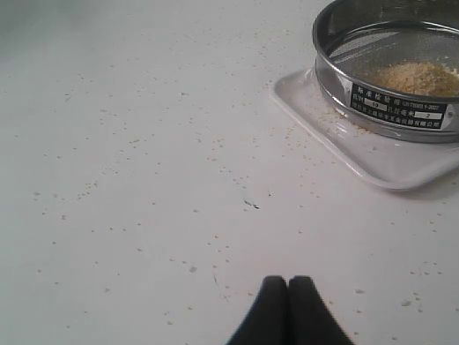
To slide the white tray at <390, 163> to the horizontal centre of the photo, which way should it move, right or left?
left
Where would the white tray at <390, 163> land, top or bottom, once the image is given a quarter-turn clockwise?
bottom
